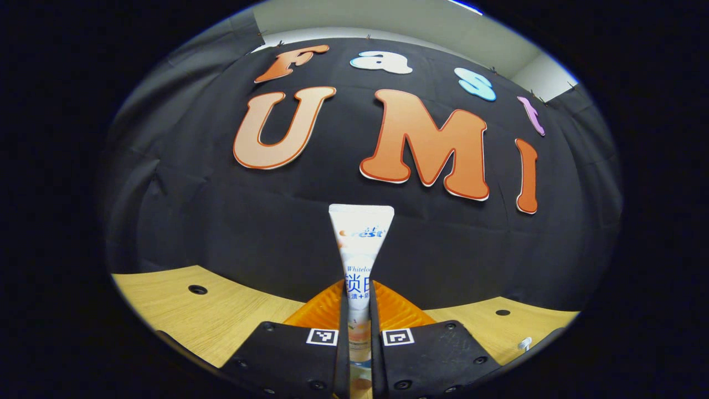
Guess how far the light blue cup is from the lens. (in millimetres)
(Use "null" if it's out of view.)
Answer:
null
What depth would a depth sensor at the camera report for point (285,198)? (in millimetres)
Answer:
about 433 mm
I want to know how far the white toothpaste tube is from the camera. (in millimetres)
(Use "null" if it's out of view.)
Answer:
about 107 mm
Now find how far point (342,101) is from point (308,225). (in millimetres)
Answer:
about 412 mm
